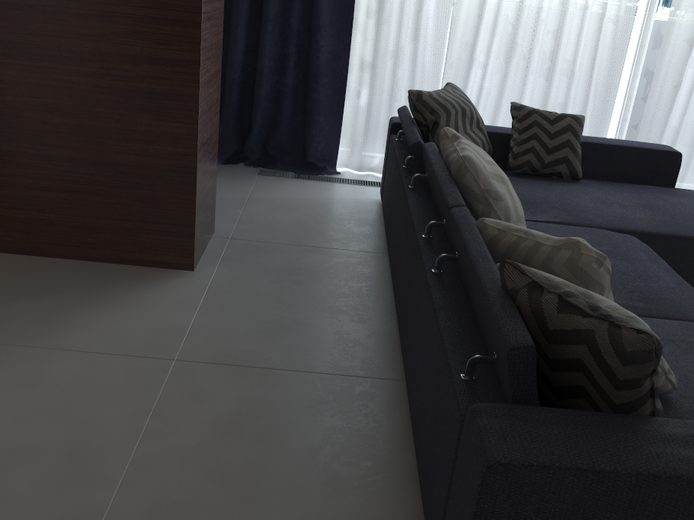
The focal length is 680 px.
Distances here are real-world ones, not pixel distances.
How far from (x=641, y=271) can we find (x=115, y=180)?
205 centimetres

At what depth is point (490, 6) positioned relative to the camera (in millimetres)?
4023

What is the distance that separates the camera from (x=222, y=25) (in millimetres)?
2839

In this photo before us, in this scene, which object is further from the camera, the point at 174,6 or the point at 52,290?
the point at 52,290

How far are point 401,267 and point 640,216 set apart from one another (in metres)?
1.28

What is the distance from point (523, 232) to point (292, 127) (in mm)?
2666

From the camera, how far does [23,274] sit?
8.68 ft

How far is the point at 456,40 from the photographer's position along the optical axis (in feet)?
13.4

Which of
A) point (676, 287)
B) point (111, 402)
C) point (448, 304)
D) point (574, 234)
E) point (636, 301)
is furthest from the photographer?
point (574, 234)

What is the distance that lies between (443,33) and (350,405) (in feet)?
8.99

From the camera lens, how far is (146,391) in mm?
2059

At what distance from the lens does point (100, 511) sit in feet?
5.34

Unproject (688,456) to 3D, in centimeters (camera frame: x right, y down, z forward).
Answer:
(60, 34, 121)

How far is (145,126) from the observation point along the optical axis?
2583mm

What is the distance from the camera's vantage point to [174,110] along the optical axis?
101 inches

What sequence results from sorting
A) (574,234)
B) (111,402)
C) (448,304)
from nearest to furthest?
1. (448,304)
2. (111,402)
3. (574,234)

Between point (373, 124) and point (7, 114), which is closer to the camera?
point (7, 114)

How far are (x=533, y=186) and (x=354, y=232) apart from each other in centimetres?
92

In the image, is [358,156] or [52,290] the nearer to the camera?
[52,290]

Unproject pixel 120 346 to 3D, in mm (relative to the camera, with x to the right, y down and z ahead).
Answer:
(-748, 282, 2265)

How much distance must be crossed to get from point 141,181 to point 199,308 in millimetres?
572

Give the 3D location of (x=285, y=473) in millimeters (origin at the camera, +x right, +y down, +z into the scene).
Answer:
(-161, 553, 1802)

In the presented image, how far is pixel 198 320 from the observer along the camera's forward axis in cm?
247
